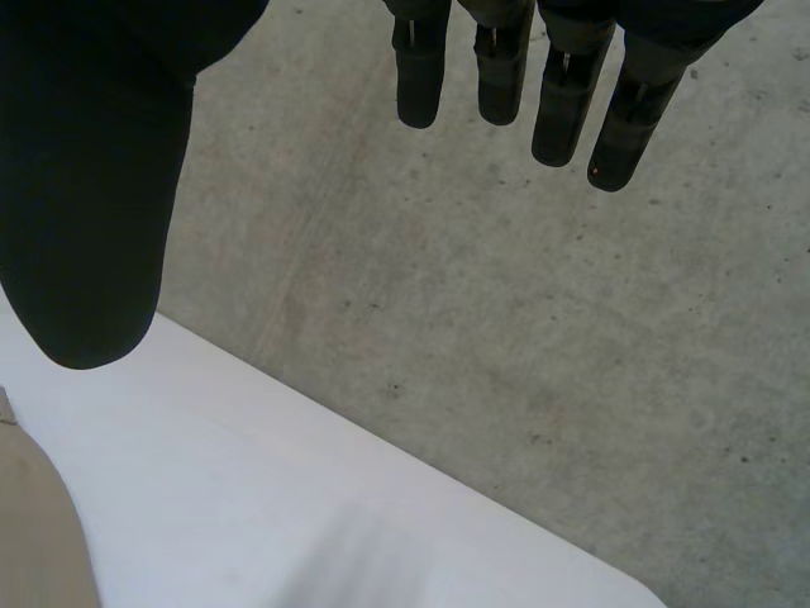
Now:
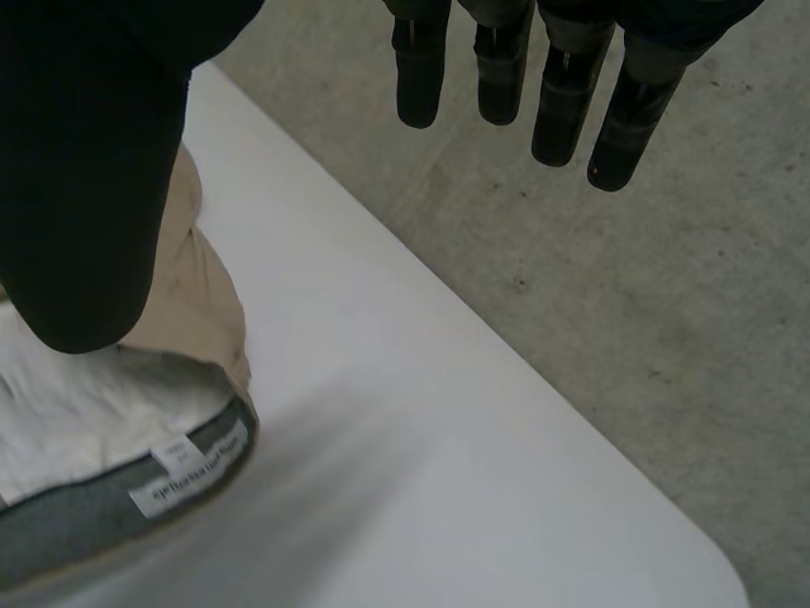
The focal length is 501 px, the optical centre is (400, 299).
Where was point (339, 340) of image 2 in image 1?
[216, 513]
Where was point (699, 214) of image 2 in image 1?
[525, 289]
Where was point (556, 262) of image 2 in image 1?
[421, 360]
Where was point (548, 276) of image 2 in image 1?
[418, 374]
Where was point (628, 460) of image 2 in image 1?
[540, 527]
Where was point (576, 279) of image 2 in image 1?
[443, 370]
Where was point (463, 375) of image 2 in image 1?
[359, 501]
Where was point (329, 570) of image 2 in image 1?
out of view
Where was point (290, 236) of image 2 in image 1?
[146, 412]
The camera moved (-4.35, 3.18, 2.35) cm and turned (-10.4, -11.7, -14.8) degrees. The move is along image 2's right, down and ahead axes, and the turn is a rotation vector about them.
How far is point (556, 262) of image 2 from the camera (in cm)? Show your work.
In image 1: (421, 360)
Lens distortion: small
With the camera's turn undone = (421, 360) rotated by (10.4, 11.7, 14.8) degrees = (519, 287)
Parallax in x = 519 − 556 = -37 px
Pixels from centre = 519 − 400 = 119 px
Depth = (focal length × move right − pixels from centre × move ahead) ÷ parallax = (501 × (-4.35) − 119 × 2.35) ÷ (-37) = (-2179.35 − 279.65) ÷ (-37) = -2459 ÷ (-37) = 66.5 cm
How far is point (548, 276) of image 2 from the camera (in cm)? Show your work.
In image 1: (418, 374)
Lens distortion: small
With the camera's turn undone = (418, 374) rotated by (10.4, 11.7, 14.8) degrees = (512, 299)
Parallax in x = 512 − 548 = -36 px
Pixels from centre = 512 − 400 = 112 px
Depth = (focal length × move right − pixels from centre × move ahead) ÷ parallax = (501 × (-4.35) − 112 × 2.35) ÷ (-36) = (-2179.35 − 263.2) ÷ (-36) = -2442.55 ÷ (-36) = 67.8 cm
